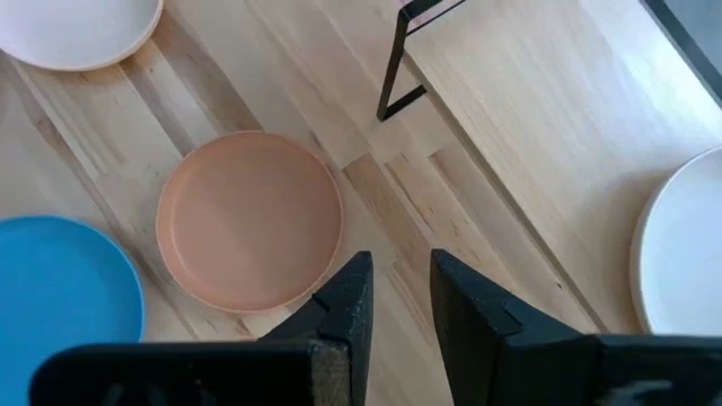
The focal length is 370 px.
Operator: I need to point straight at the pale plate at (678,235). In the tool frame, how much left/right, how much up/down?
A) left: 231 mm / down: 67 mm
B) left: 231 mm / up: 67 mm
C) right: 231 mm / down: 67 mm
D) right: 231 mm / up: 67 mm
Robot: C)
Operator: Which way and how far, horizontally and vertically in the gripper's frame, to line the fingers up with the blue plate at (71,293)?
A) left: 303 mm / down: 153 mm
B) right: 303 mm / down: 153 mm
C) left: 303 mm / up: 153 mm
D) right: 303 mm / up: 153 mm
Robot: A)
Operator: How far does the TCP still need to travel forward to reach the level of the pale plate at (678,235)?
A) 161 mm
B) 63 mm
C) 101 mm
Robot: A)
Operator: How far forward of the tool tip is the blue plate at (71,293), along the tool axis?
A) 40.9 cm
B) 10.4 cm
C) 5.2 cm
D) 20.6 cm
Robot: D)
